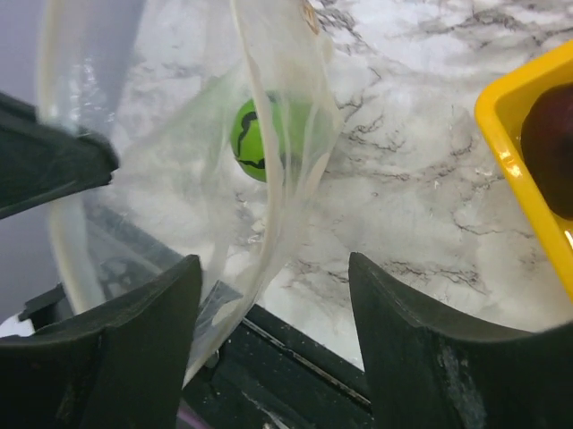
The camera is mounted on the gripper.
**Question:** how much left or right till im lined up with the green fruit at [245, 131]
**Answer:** left by 2.8 centimetres

**Question:** If the end effector travels 20 centimetres straight along where it's pointed, does it stop short of the yellow tray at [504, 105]? Answer yes or no.
**Answer:** no

**Question:** What advance is still needed to bring the fingertips level with the food at [548, 125]?
**Answer:** about 8.1 centimetres

**Question:** how far left-right is the food at [548, 125] relative to the hand
**Answer:** right by 15.1 centimetres

